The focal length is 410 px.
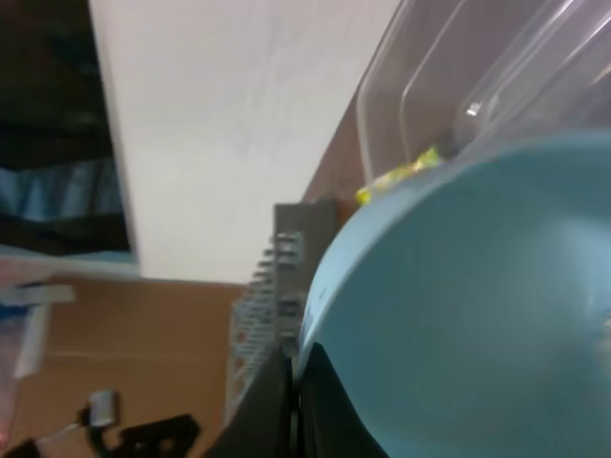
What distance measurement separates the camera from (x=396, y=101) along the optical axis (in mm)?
309

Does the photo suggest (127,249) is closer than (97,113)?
No

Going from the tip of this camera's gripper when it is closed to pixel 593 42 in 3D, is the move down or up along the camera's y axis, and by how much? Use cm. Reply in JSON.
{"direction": "up", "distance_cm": 13.8}

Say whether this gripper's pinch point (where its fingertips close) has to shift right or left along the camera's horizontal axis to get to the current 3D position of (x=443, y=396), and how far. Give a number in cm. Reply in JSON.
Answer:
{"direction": "right", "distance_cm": 5.2}

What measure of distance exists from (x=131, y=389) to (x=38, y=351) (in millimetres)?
262

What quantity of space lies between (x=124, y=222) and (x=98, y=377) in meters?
0.409

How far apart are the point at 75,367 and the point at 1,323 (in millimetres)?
234

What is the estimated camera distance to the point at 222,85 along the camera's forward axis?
1.980 ft

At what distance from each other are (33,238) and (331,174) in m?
0.913

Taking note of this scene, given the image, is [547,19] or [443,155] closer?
[547,19]

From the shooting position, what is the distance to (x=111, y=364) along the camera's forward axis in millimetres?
1070

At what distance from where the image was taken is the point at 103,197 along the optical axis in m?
0.964

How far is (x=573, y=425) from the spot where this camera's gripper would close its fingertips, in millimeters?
111

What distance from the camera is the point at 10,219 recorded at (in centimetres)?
103.8

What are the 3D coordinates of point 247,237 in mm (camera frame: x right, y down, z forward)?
(-143, 20, 1013)

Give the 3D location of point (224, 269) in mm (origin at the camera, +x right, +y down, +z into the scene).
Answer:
(-232, 115, 1177)

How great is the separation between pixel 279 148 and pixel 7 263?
3.042 ft

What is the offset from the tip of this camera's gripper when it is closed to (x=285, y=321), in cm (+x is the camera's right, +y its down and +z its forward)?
(-2.4, 9.0, 46.5)

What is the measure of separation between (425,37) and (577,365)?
0.685 ft

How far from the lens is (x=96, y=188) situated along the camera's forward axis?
3.052 ft

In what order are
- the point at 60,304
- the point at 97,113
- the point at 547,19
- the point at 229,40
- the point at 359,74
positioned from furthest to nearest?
the point at 60,304 > the point at 97,113 > the point at 359,74 > the point at 229,40 > the point at 547,19

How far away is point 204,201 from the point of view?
87.2 cm

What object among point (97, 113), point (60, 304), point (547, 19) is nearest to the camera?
point (547, 19)

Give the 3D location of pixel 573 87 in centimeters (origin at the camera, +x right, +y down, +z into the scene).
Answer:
(15.7, -8.3, 24.5)

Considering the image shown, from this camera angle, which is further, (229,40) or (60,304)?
(60,304)

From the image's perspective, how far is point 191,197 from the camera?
86.0cm

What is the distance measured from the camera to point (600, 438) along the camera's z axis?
140 mm
